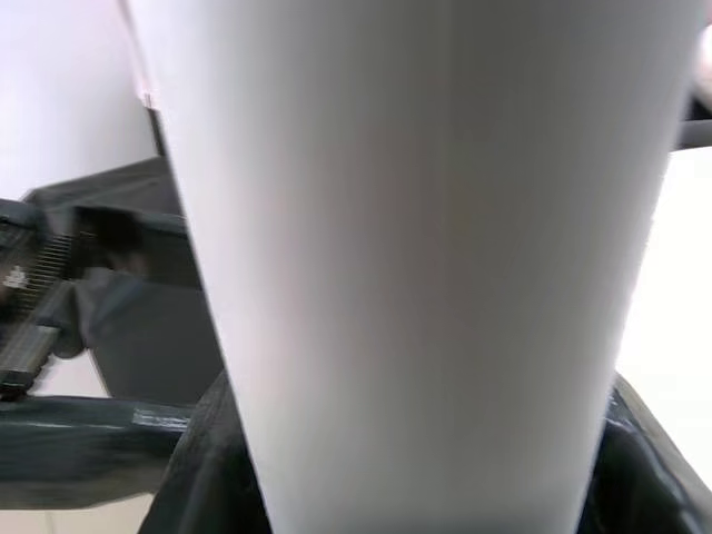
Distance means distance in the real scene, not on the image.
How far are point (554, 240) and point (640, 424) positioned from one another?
0.038m

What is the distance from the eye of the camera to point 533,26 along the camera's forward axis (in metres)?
0.034

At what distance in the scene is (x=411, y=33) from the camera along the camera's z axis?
34 mm

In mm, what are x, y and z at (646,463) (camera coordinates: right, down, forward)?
(39, 27, 59)

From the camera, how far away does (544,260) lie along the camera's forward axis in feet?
0.143

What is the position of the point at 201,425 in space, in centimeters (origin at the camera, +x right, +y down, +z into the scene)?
(-2.1, 2.4, 6.4)

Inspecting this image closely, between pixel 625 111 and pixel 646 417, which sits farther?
pixel 646 417

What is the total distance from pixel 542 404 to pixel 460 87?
3.8cm

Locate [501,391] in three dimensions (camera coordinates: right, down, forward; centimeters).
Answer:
(1.7, 1.5, 5.1)

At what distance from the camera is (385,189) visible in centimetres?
3.9

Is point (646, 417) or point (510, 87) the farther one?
point (646, 417)

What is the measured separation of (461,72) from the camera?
3.5cm

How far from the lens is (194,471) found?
58 millimetres

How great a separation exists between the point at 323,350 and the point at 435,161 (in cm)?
2.3

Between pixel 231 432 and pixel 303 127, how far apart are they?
4.4 centimetres

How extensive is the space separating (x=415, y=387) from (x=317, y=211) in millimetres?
23

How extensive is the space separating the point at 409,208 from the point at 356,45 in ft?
0.045

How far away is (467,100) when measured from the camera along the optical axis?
0.117 feet

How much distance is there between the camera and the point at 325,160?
3.9cm

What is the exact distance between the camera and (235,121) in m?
0.041
